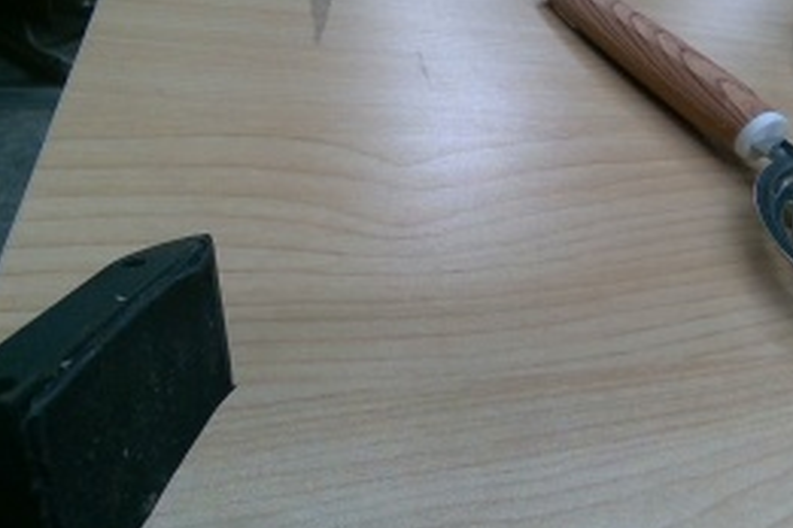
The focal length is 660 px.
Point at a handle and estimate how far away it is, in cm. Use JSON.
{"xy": [685, 80], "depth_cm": 22.1}
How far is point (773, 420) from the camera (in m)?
0.148
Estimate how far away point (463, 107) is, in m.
0.213
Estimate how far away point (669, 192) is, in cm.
20.0
